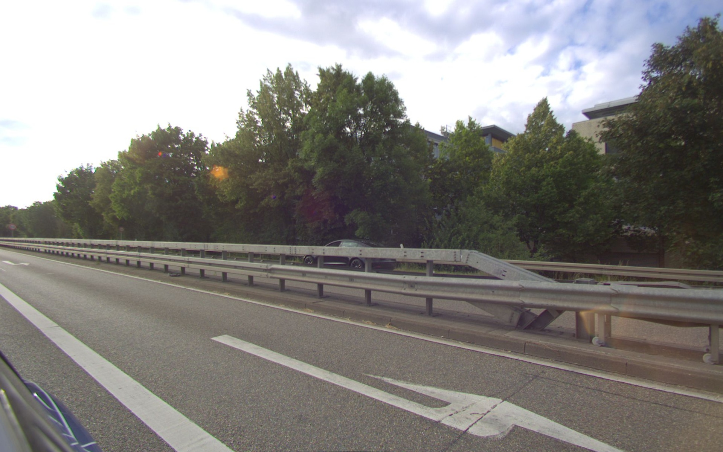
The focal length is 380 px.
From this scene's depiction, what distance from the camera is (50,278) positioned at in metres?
12.7

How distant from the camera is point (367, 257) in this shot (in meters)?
6.84

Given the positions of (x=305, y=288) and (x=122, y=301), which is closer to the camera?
(x=122, y=301)

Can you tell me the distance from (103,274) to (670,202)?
20.8 metres

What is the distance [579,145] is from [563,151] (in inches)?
33.8

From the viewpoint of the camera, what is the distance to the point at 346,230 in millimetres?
25407

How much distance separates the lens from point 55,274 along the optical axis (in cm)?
1441

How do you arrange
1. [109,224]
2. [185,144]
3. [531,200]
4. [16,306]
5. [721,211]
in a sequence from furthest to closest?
[109,224] > [185,144] > [531,200] > [721,211] > [16,306]

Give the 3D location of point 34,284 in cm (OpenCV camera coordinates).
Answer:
(-970, 176, 1135)

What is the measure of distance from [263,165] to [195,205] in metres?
14.2

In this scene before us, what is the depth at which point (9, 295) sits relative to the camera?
9281mm

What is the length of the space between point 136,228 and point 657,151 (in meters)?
52.9

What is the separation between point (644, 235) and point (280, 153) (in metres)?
27.1

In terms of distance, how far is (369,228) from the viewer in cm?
2150

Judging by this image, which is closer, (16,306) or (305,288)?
(16,306)

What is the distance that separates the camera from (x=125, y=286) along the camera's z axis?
10.5 metres

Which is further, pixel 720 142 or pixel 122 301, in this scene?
pixel 720 142

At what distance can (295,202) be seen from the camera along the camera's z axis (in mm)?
24113

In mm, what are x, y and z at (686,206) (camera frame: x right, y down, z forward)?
(11617, -613, 13198)

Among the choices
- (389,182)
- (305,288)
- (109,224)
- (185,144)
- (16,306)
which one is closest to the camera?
(16,306)

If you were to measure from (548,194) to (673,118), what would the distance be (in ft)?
35.7

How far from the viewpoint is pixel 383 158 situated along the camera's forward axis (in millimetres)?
21523

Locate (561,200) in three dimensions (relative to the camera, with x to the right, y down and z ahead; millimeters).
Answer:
(12862, -1499, 23508)
